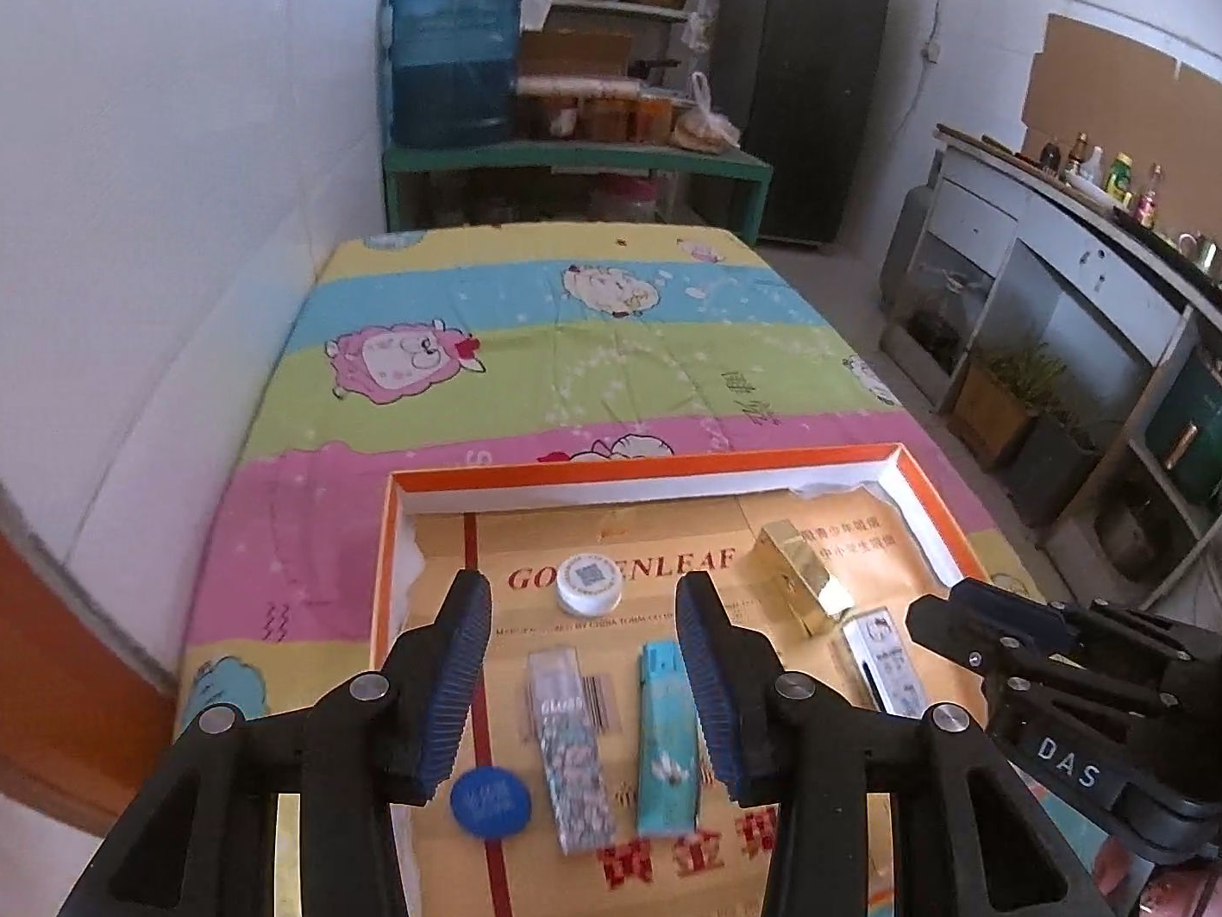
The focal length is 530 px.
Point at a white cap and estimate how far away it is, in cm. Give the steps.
Pixel: (591, 582)
Edges: (554, 585), (623, 585)
Apparent span = 623 - 554 = 69 px
Real span ~ 3.0 cm
Distance = focal length * real span / apparent span = 530 * 3.0 / 69 = 23.0 cm
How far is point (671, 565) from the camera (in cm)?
25.6
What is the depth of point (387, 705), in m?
0.07
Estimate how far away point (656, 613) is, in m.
0.23
